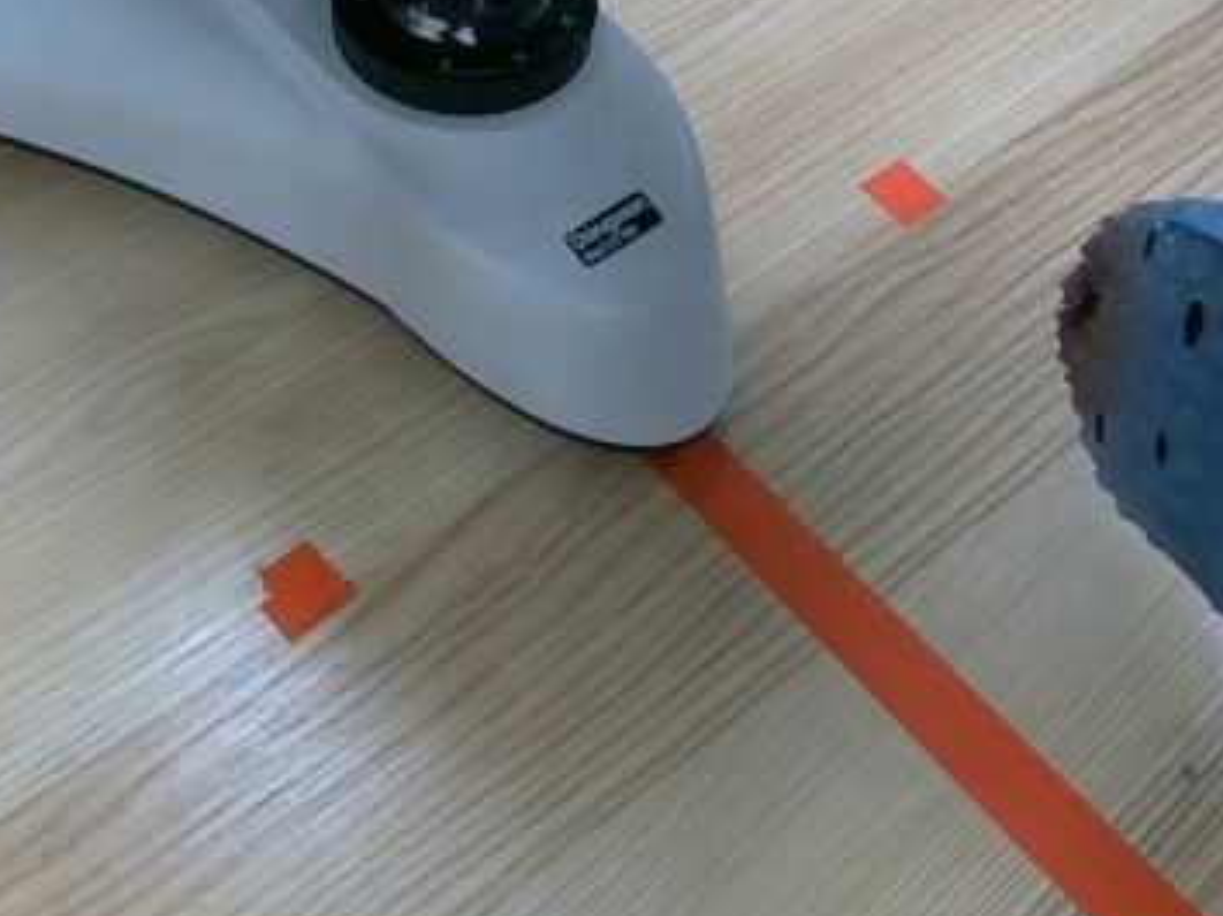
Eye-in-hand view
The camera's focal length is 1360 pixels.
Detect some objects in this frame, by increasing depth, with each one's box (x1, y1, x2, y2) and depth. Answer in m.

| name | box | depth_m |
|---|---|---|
| orange tape strip | [263, 543, 356, 643] | 0.326 |
| orange tape square | [864, 159, 947, 228] | 0.407 |

